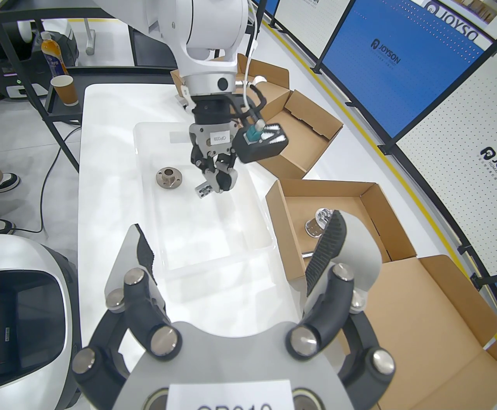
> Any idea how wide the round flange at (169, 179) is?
~5.4 centimeters
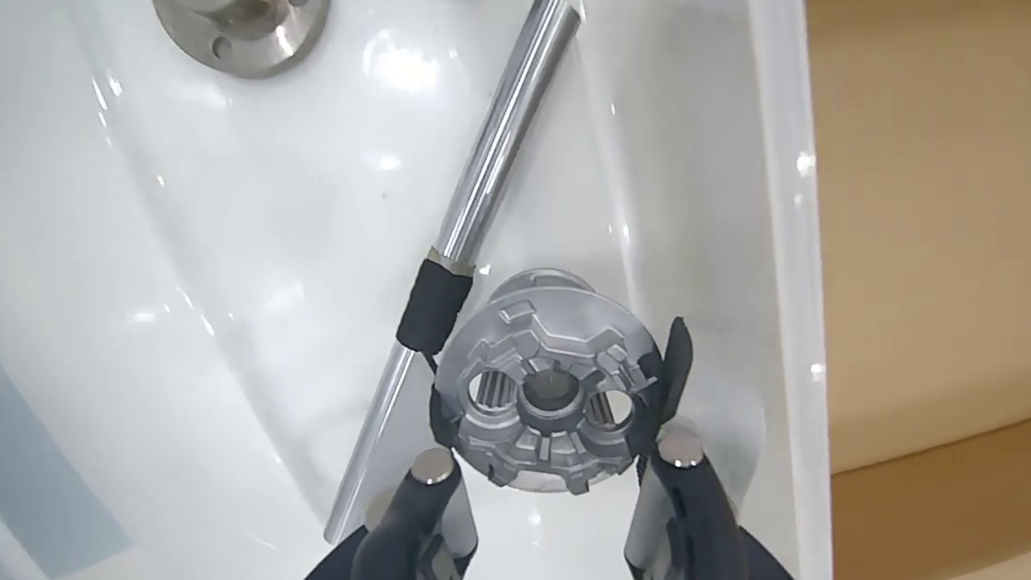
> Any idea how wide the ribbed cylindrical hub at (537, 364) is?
~5.4 centimeters
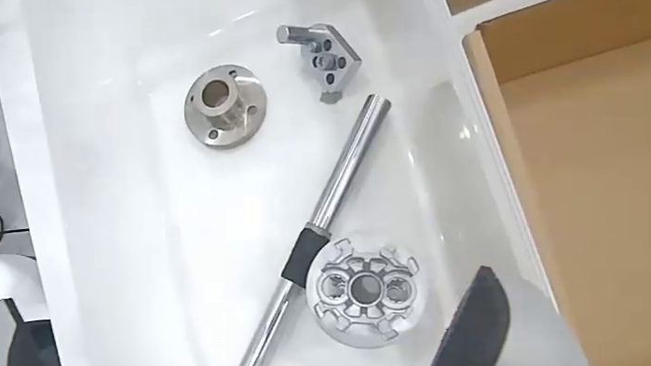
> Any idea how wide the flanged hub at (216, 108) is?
~5.7 centimeters
